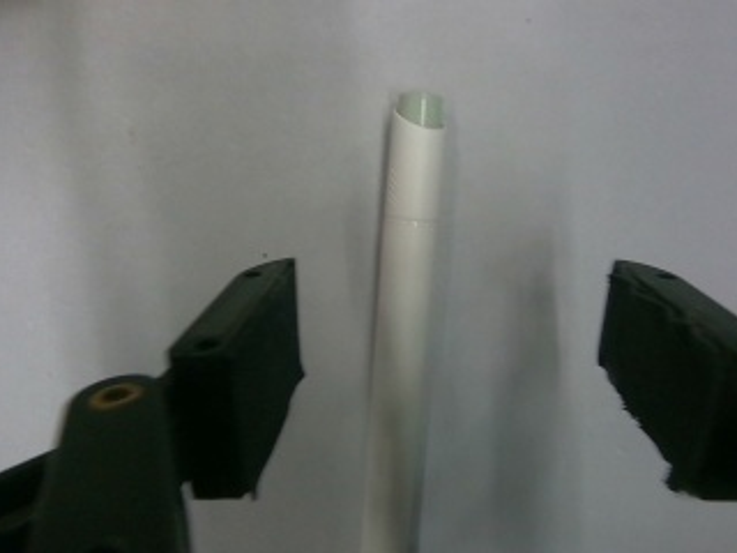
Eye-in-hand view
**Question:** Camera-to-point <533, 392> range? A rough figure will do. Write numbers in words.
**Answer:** One hundred thirty-three millimetres

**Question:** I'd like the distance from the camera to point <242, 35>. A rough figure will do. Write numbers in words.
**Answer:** One hundred twenty-seven millimetres

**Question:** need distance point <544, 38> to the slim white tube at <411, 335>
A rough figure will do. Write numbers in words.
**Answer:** Eighty millimetres

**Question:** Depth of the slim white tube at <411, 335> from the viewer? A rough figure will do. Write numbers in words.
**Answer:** One hundred twenty-six millimetres

